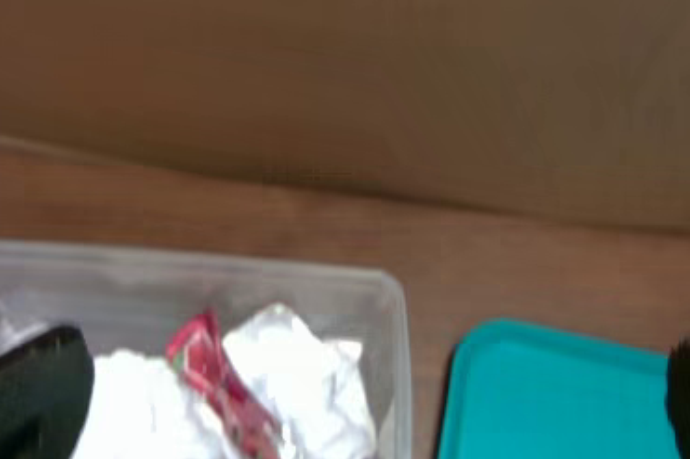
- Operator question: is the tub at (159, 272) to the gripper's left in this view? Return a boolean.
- true
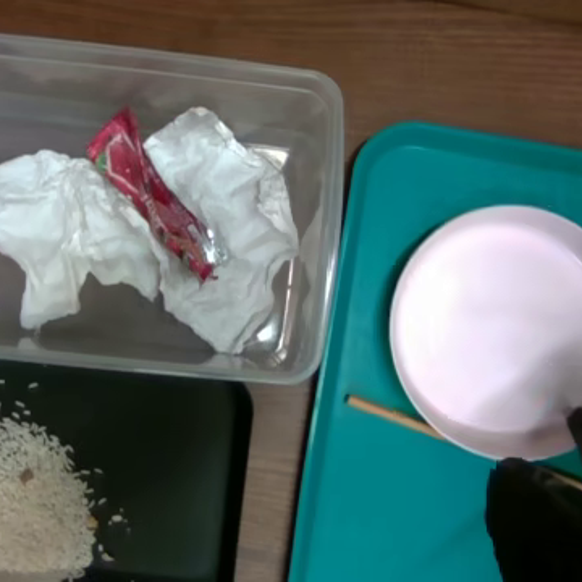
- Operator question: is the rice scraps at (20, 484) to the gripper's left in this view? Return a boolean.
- true
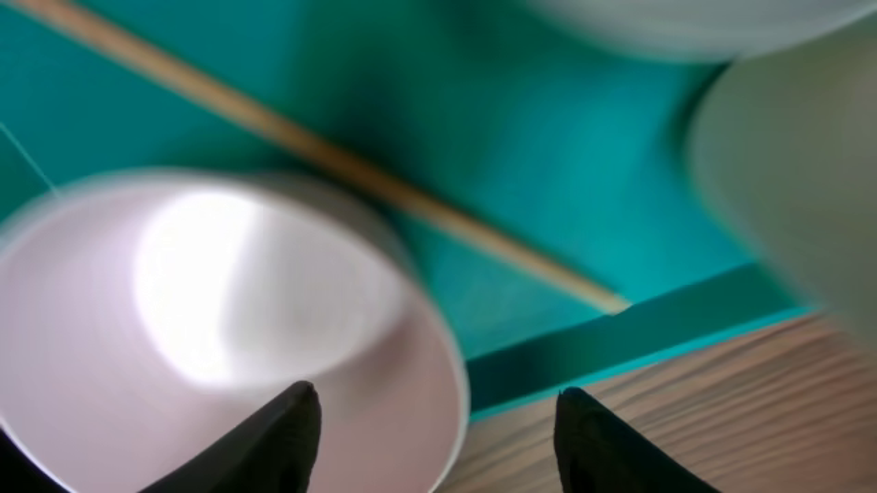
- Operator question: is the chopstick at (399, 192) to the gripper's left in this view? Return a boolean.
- true
